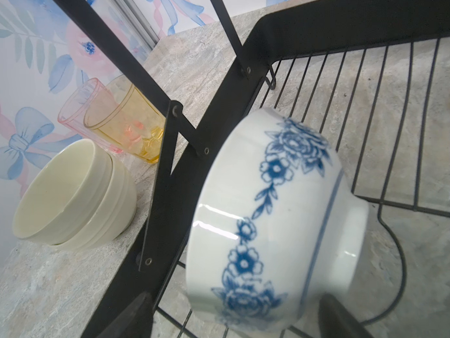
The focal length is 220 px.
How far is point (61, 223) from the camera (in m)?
0.204
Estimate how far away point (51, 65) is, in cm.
46.4
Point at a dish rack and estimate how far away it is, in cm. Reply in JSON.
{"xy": [305, 42], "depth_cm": 22.7}
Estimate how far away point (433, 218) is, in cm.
14.5
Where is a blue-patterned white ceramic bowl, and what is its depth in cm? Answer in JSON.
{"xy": [277, 234], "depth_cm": 7.5}
